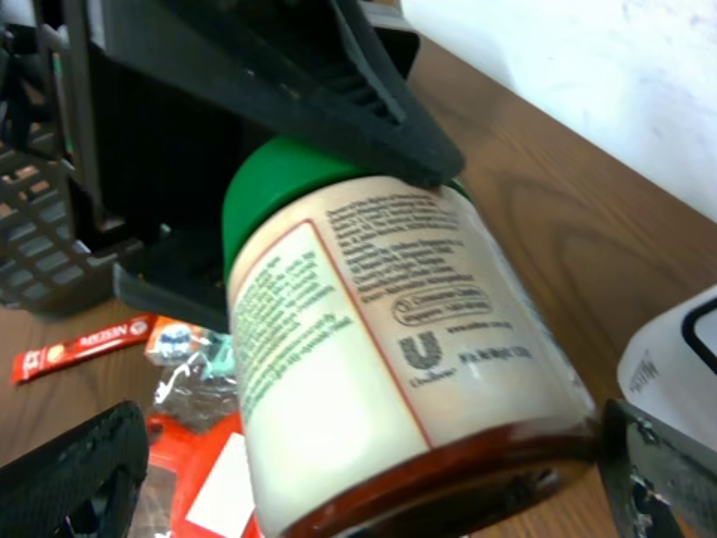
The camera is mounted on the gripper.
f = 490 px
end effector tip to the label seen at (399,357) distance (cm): 2.7
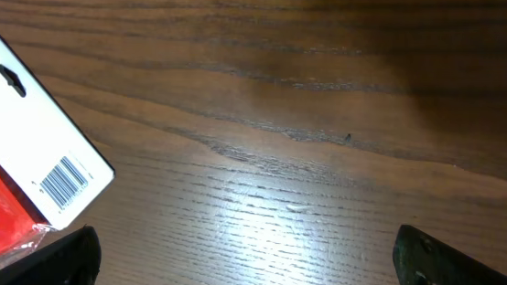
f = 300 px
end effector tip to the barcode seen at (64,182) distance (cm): 16.0
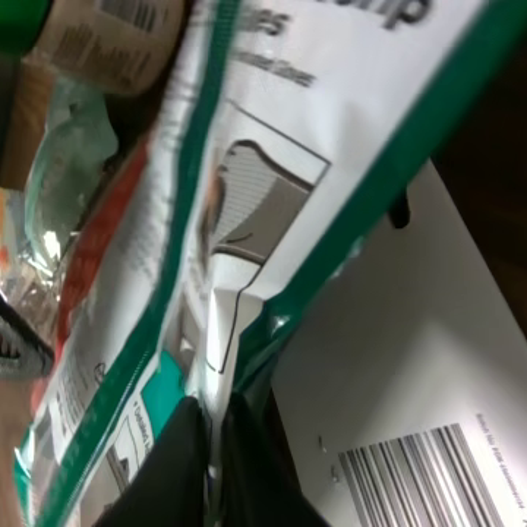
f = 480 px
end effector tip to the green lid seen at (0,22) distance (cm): 17.4
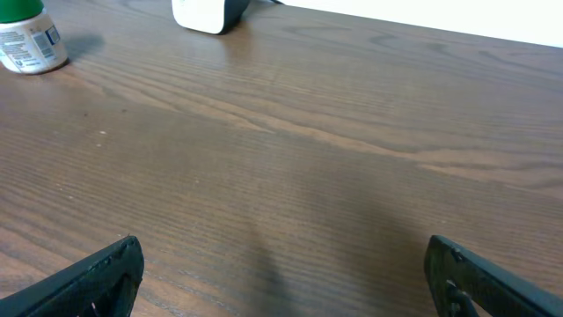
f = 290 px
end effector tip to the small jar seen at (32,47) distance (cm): 40.7
